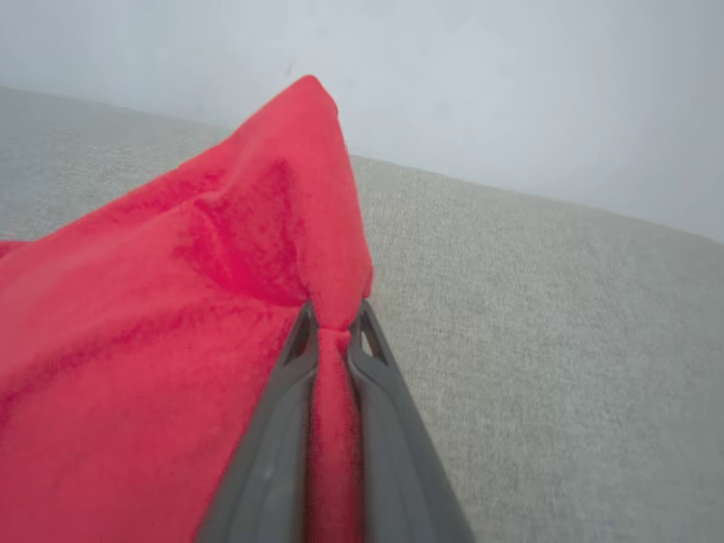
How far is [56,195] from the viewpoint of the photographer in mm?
196

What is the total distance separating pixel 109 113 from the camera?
0.28 meters

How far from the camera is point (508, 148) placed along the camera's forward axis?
443 millimetres

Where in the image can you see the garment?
(128, 317)

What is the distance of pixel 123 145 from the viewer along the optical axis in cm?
24.0

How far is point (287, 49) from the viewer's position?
0.41 meters

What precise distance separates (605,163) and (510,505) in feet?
1.44

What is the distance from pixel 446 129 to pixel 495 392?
367 mm

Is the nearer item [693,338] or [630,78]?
[693,338]

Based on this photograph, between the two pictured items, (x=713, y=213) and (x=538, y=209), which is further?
(x=713, y=213)

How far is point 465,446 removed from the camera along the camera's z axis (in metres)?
0.13

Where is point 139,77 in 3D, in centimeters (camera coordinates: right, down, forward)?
(-27.6, -24.1, 46.0)

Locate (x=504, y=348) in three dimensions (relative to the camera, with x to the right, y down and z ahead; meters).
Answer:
(0.062, 0.033, 0.161)

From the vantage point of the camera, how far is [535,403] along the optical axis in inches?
5.67

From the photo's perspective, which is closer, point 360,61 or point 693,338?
point 693,338

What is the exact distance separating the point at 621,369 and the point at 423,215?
125 mm

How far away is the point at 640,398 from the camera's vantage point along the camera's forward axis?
5.96 inches

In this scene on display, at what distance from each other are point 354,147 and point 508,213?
0.931 ft
